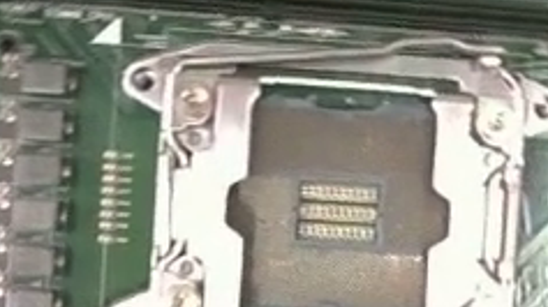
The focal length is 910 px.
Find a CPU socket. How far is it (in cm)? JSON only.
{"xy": [341, 211], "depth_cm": 21.2}
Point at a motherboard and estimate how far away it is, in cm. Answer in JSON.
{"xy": [220, 208], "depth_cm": 20.5}
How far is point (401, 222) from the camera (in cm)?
21.2
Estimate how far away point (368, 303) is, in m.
0.212
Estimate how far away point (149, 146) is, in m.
0.213
